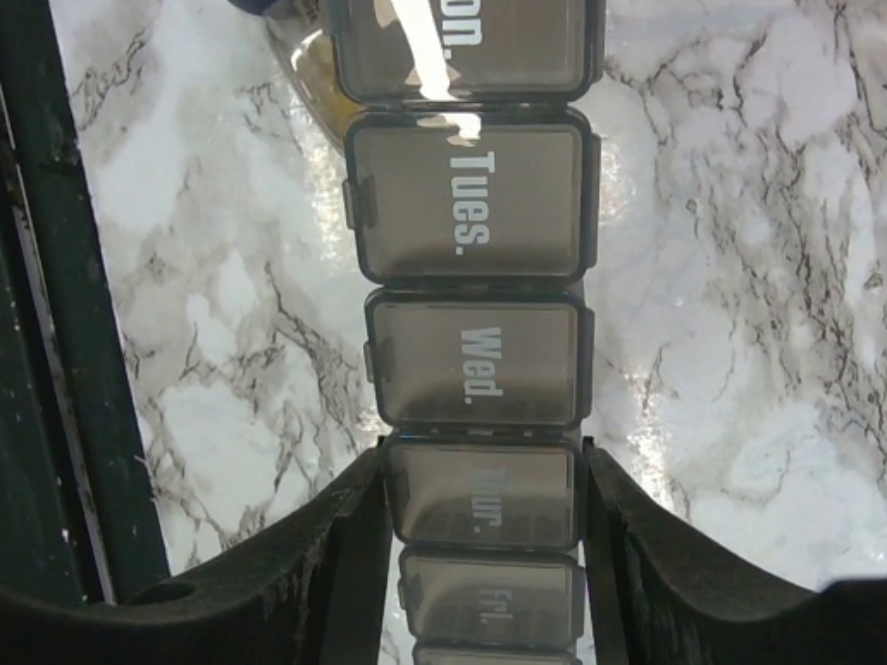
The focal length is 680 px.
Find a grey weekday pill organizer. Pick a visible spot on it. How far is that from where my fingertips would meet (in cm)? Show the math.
Where the fingertips would meet: pixel (488, 467), depth ~ 14.9 cm
Grey weekday pill organizer: pixel (460, 197), depth ~ 10.7 cm
Ahead = object depth - fingertip depth = 10.7 - 14.9 = -4.2 cm
Right of the fingertips ~ -0.3 cm
Down from the fingertips ~ -4.8 cm
Straight-line distance = sqrt(ahead**2 + right**2 + down**2) = sqrt((-4.2)**2 + (-0.3)**2 + (-4.8)**2) = 6.4 cm
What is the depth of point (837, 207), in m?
0.236
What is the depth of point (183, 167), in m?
0.241
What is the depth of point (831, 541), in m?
0.249
